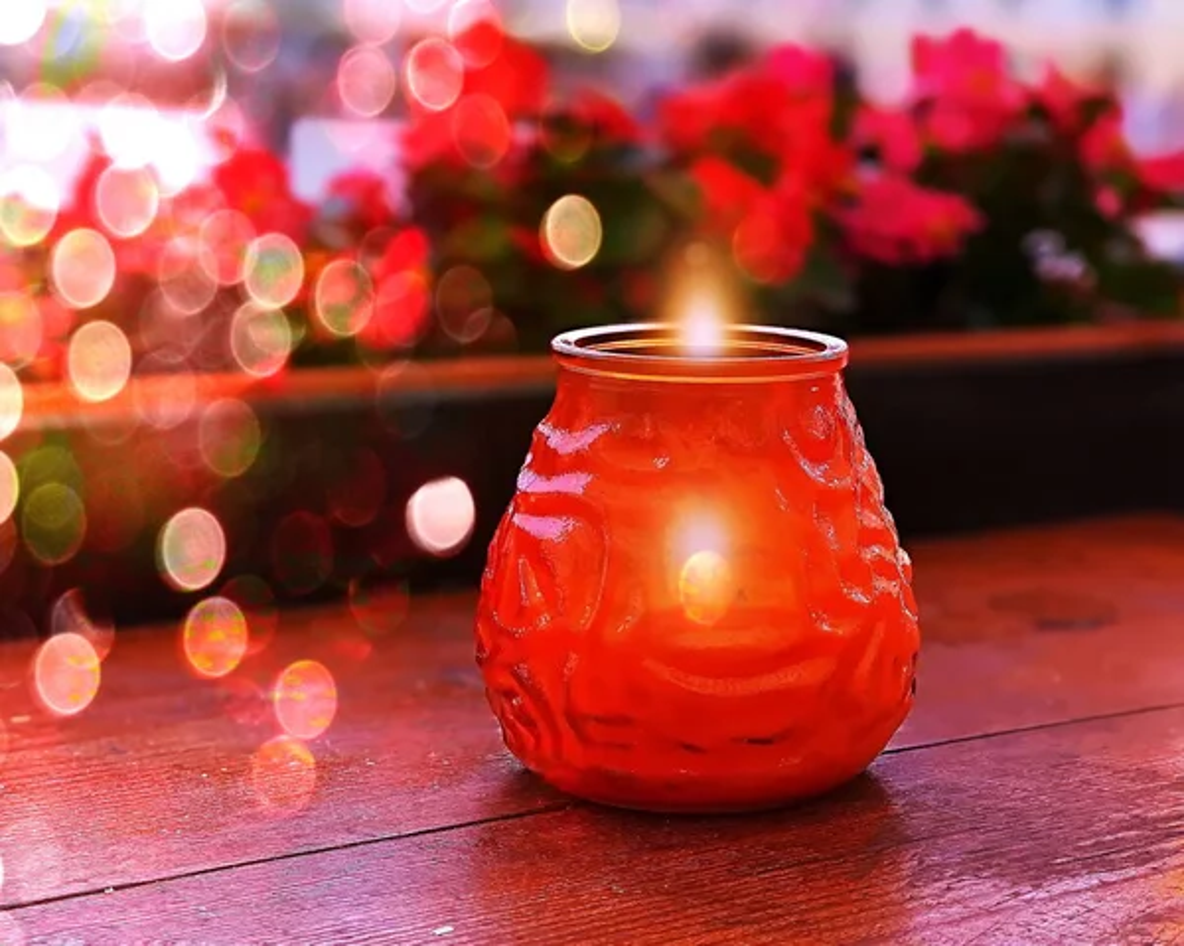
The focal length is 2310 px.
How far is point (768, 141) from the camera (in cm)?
88.9
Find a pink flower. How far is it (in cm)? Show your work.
Position in the image: (906, 222)
Endpoints: (839, 218), (981, 226)
Size in pixels = √((981 − 839)² + (226 − 218)²) = 142 px
Actual size ≈ 5.4 cm
Depth = focal length × actual size ÷ size in pixels = 2310 × 5.4 ÷ 142 = 87.8 cm
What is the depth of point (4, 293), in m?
0.765
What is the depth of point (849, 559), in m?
0.509
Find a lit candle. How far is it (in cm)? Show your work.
Position in the image: (699, 571)
Endpoints: (695, 808), (703, 275)
Size in pixels = √((703 − 695)² + (808 − 275)²) = 533 px
Actual size ≈ 11.6 cm
Depth = focal length × actual size ÷ size in pixels = 2310 × 11.6 ÷ 533 = 50.3 cm
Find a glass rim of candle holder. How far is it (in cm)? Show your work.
Position in the image: (701, 366)
Endpoints: (551, 350), (847, 354)
Size in pixels = √((847 − 551)² + (354 − 350)²) = 296 px
Actual size ≈ 6.6 cm
Depth = focal length × actual size ÷ size in pixels = 2310 × 6.6 ÷ 296 = 51.5 cm
